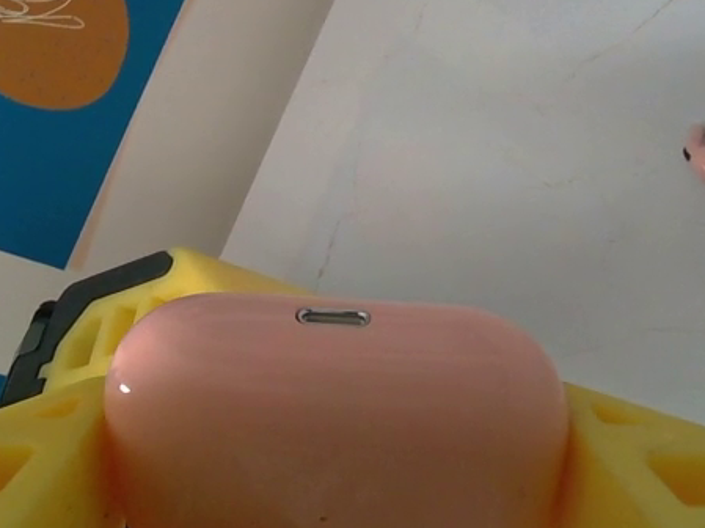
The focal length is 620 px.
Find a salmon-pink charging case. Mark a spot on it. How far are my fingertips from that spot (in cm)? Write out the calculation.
Where the fingertips would meet: pixel (337, 414), depth ~ 9.4 cm
Salmon-pink charging case: pixel (291, 432), depth ~ 7.0 cm
Forward = object depth - fingertip depth = 7.0 - 9.4 = -2.4 cm
Right of the fingertips ~ -0.6 cm
Down from the fingertips ~ -0.6 cm
Total distance = sqrt(forward**2 + right**2 + down**2) = sqrt((-2.4)**2 + (-0.6)**2 + (-0.6)**2) = 2.5 cm
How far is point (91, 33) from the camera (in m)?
0.618
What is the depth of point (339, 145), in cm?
52.8
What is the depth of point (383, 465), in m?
0.070
